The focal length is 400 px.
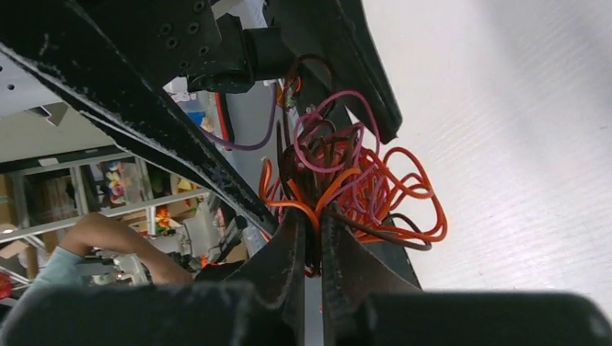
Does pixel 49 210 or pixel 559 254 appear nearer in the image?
pixel 559 254

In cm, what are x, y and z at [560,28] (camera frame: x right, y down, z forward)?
(14.1, -8.0, 21.1)

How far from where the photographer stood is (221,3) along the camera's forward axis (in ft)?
0.51

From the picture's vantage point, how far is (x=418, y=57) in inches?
12.28

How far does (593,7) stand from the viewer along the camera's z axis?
195 mm

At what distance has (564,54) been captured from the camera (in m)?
0.21

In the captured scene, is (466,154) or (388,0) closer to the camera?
(466,154)

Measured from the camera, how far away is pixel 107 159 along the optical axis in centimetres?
291.4

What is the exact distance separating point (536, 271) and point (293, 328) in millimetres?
266

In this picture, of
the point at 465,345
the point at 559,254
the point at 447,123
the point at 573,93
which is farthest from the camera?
the point at 447,123

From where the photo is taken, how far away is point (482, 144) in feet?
0.90

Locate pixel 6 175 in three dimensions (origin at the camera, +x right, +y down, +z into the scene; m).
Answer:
(-1.966, 0.013, 2.658)

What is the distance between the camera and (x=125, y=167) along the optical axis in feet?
9.65

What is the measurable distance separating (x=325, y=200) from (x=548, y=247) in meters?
0.19

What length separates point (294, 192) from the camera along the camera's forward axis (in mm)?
139

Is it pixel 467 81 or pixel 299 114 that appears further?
pixel 299 114

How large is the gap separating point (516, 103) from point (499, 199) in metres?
0.07

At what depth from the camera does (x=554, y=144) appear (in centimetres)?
22.9

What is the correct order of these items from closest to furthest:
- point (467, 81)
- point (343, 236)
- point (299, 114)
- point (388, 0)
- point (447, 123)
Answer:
point (343, 236)
point (467, 81)
point (447, 123)
point (388, 0)
point (299, 114)

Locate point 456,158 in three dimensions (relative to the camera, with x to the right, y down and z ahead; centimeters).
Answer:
(11.5, -1.1, 29.8)

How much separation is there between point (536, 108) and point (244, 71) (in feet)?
1.13

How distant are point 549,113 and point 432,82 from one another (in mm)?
96

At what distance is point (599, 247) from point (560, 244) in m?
0.02
